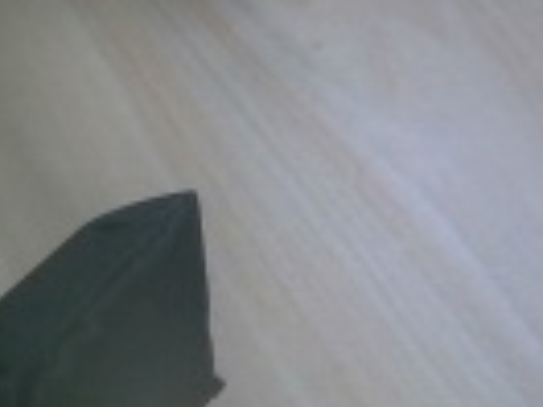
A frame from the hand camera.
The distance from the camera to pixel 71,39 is 24.3 cm.
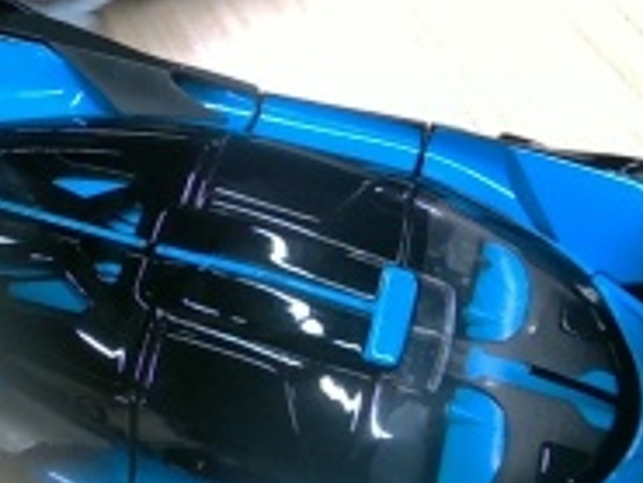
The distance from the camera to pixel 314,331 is 8.9 cm.
